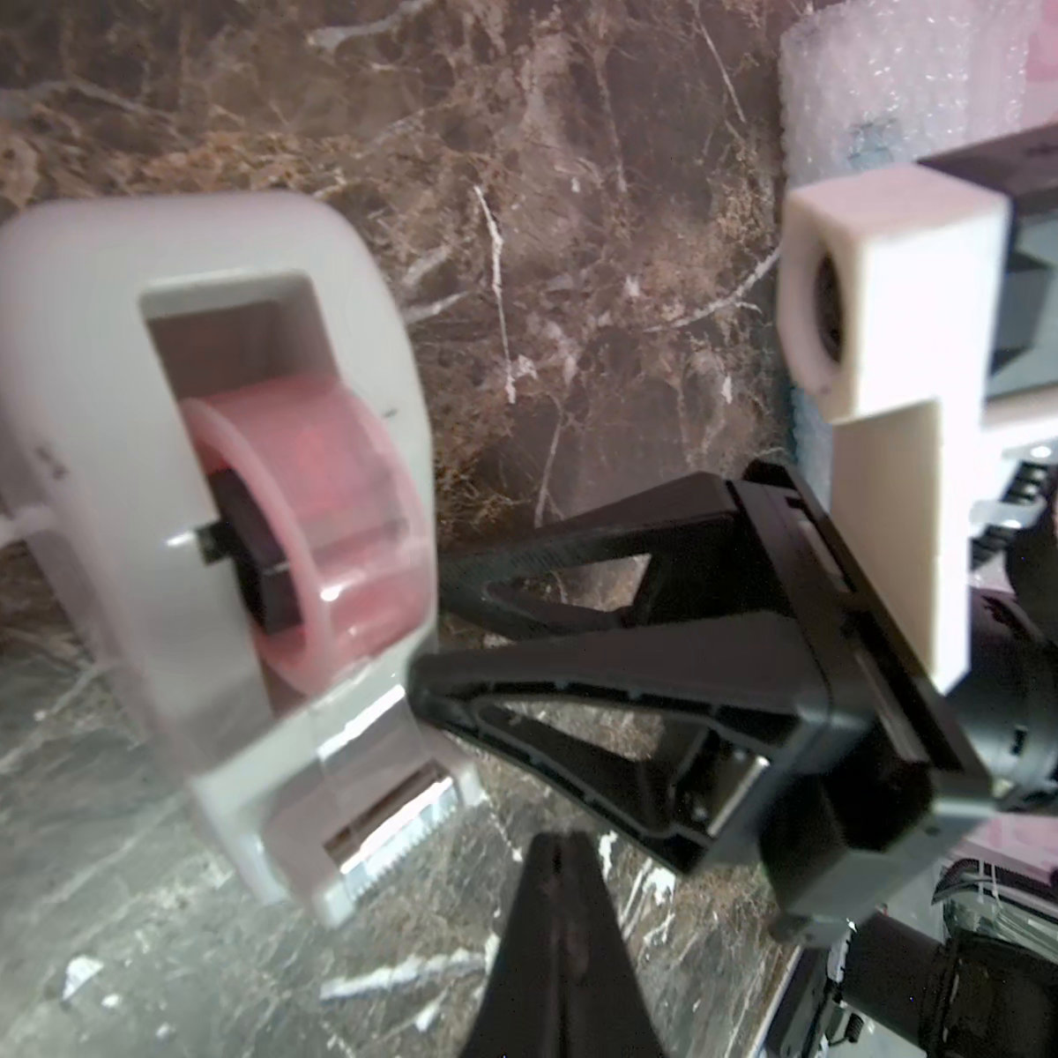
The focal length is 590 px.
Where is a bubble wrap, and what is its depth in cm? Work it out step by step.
Pixel: (898, 75)
Opposite edges: (781, 96), (1023, 83)
Size in pixels = √((1023 − 781)² + (96 − 83)²) = 242 px
Real size ≈ 10.4 cm
Distance from the camera = focal length × real size / size in pixels = 590 × 10.4 / 242 = 25.4 cm
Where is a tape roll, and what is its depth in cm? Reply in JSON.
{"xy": [293, 431], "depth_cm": 8.3}
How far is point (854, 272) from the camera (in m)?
0.084
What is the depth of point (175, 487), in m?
0.076
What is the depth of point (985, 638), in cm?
14.1
